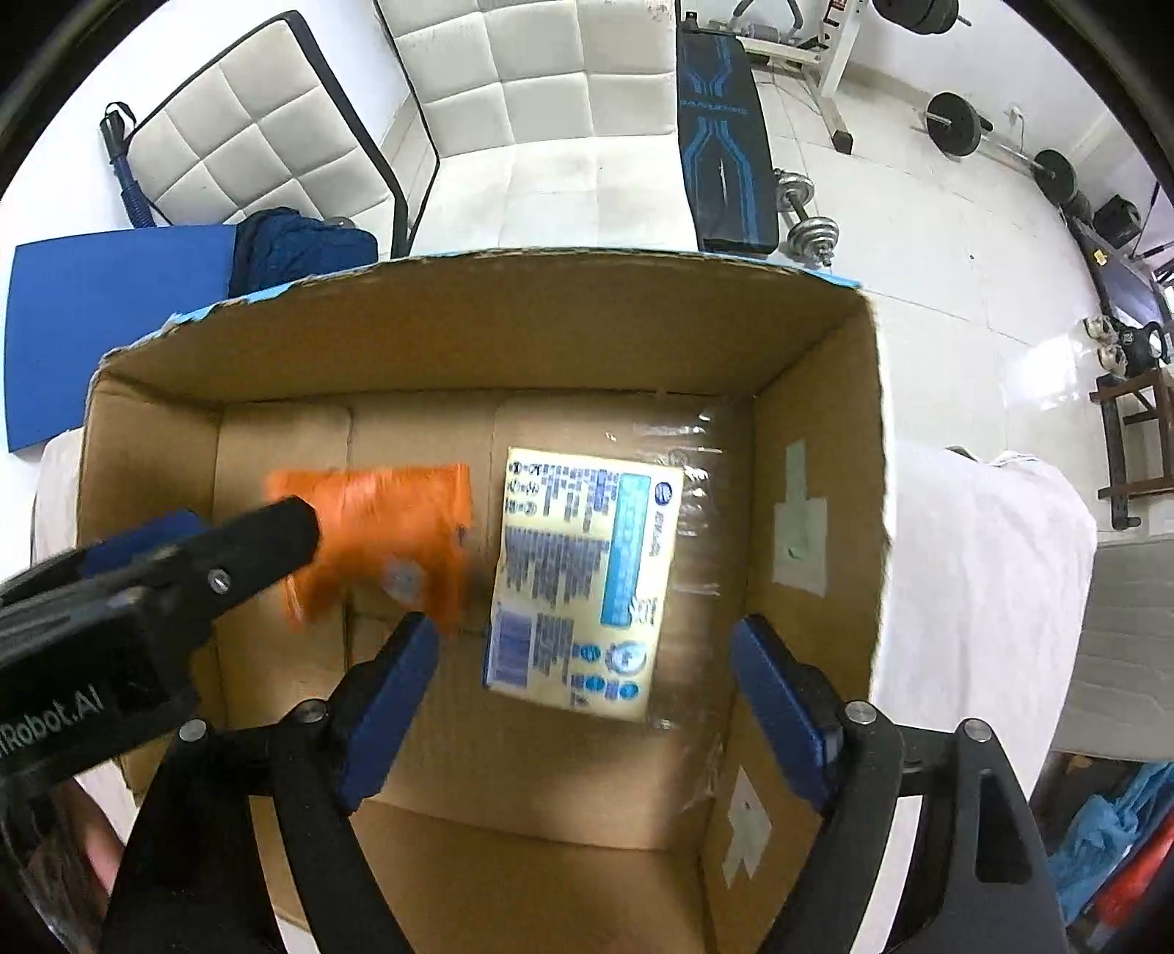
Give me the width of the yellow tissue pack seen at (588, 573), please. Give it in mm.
It measures about 67 millimeters.
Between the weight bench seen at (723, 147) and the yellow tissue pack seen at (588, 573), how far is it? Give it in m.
About 0.981 meters apart.
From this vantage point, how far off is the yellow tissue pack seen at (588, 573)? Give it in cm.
That's 16.8 centimeters.
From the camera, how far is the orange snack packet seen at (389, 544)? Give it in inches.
It's about 7.7 inches away.
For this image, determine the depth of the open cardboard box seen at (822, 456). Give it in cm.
13.6 centimeters, roughly.
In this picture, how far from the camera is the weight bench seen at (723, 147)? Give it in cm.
71.5 centimeters, roughly.
